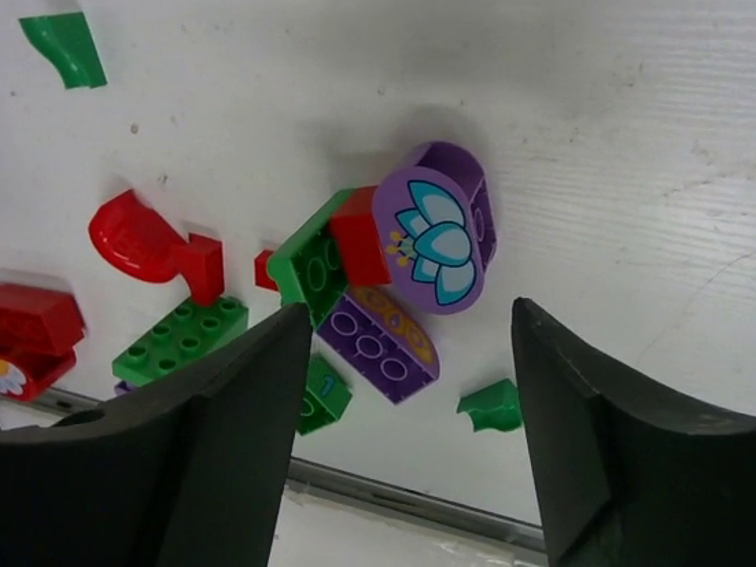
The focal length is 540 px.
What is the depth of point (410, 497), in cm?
33.7
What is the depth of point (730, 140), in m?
0.190
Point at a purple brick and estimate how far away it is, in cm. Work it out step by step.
Pixel: (367, 327)
Opposite edges: (358, 371), (408, 317)
Span in pixels = √((408 − 358)² + (371 − 317)²) = 74 px
True span ≈ 3.7 cm
Distance = focal length × true span ÷ span in pixels = 540 × 3.7 ÷ 74 = 27.0 cm
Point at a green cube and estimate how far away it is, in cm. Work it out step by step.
Pixel: (194, 330)
Opposite edges: (116, 375), (238, 302)
Span in pixels = √((238 − 116)² + (375 − 302)²) = 142 px
True span ≈ 6.6 cm
Distance = focal length × true span ÷ span in pixels = 540 × 6.6 ÷ 142 = 25.1 cm
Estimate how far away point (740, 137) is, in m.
0.189
